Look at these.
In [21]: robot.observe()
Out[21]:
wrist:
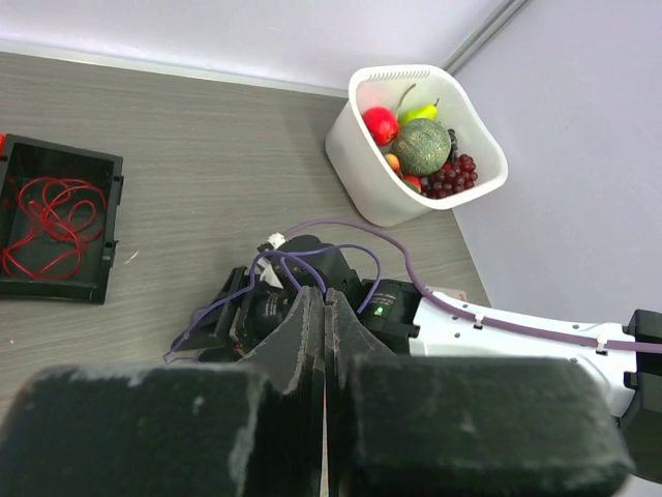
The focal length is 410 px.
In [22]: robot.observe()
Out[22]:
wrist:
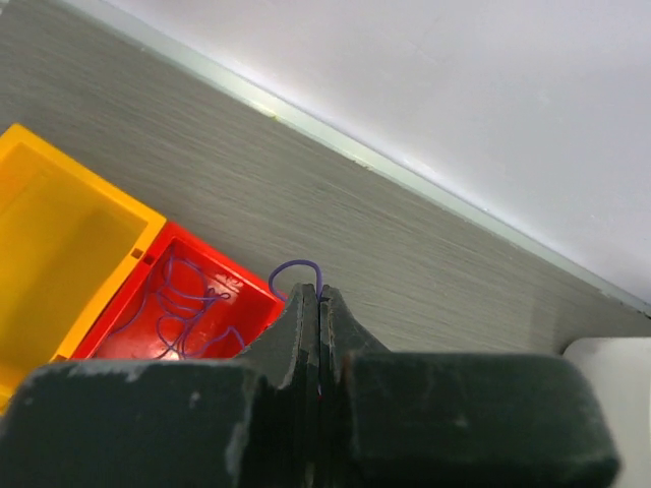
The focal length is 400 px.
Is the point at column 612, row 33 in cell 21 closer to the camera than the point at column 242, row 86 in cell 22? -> no
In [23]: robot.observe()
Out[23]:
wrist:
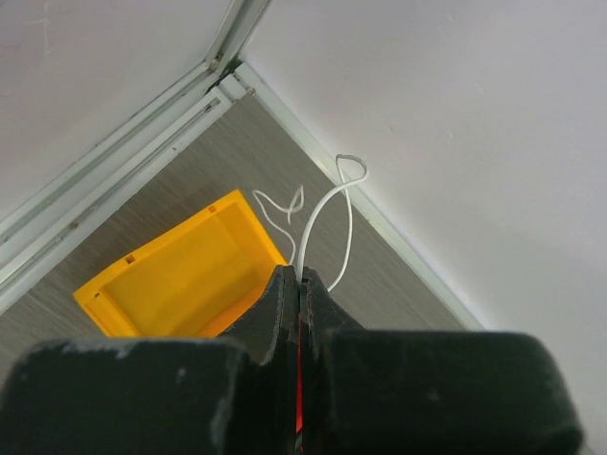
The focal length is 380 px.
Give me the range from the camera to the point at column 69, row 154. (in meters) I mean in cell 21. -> 0.481 m
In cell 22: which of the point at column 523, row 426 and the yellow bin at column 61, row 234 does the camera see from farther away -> the yellow bin at column 61, row 234
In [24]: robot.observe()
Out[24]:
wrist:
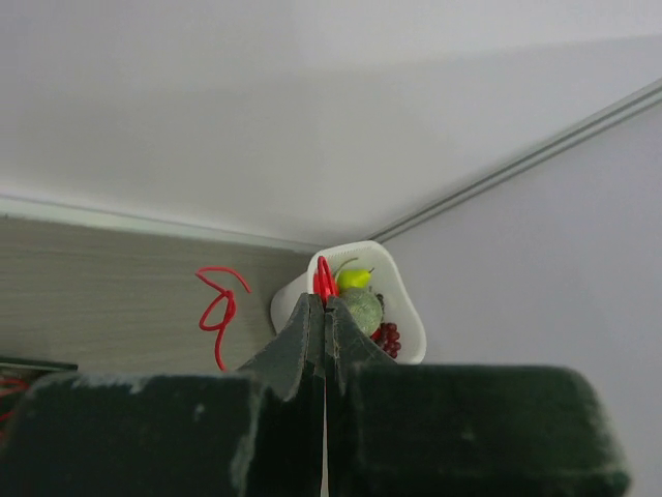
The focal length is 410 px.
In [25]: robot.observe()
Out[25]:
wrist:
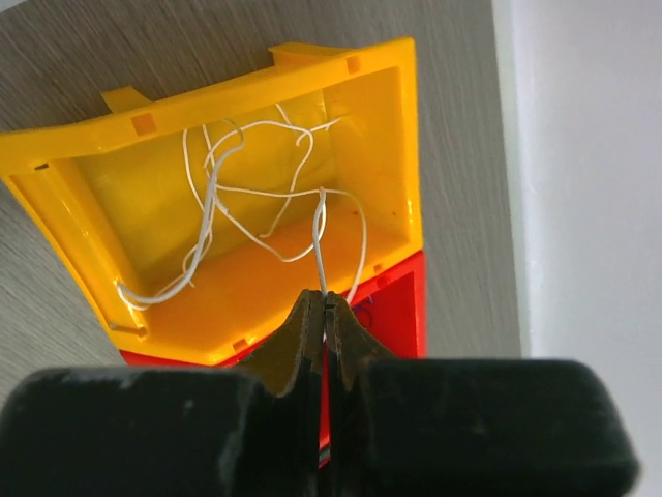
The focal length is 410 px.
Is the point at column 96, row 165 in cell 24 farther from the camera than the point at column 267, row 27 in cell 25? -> yes
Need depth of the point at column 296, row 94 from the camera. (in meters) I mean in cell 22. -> 0.467 m
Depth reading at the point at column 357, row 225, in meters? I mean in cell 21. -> 0.754 m
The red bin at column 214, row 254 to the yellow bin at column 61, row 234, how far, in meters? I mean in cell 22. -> 0.141 m
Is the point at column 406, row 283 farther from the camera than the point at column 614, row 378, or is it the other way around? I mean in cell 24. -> the point at column 406, row 283
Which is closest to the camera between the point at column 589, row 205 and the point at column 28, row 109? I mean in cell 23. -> the point at column 28, row 109
